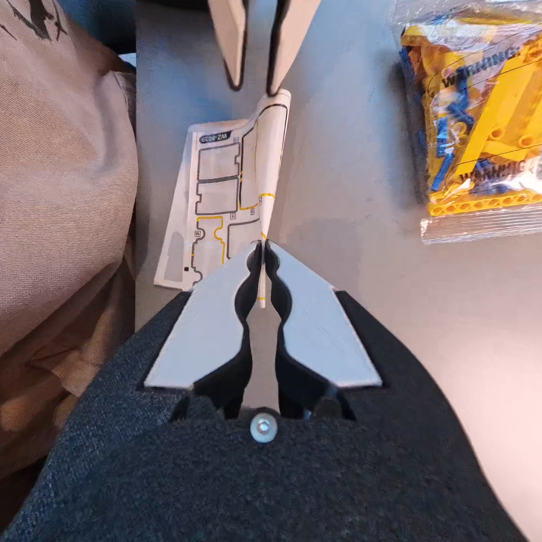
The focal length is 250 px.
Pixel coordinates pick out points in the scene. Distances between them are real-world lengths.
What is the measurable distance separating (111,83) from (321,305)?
25.9cm

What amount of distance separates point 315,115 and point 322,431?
0.688 ft

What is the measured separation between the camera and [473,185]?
0.154m

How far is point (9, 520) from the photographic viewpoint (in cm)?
21.9

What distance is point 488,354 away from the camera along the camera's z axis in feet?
0.546

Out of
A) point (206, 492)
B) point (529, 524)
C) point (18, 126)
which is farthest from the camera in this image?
point (529, 524)

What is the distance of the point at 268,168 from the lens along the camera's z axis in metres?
0.144

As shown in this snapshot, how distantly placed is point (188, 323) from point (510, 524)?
8.2 centimetres

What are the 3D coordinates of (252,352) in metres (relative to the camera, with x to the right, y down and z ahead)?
(-0.013, 0.057, 0.173)

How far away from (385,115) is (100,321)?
261 millimetres

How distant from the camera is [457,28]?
0.155m

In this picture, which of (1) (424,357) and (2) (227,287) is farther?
(1) (424,357)

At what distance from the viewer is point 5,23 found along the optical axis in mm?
139

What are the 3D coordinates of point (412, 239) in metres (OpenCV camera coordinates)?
(0.100, -0.022, 0.177)

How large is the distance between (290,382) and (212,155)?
0.179m

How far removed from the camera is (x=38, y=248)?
0.129m

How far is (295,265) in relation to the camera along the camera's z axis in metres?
0.112

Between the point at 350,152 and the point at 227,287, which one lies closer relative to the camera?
the point at 227,287

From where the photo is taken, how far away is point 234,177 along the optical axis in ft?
0.618

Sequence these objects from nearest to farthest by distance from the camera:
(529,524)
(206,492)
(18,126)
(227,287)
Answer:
(206,492) < (227,287) < (18,126) < (529,524)

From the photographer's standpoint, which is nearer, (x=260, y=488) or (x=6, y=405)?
(x=260, y=488)

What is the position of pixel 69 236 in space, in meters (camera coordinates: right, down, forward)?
(-0.117, -0.020, 0.140)

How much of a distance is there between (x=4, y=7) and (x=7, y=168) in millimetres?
105
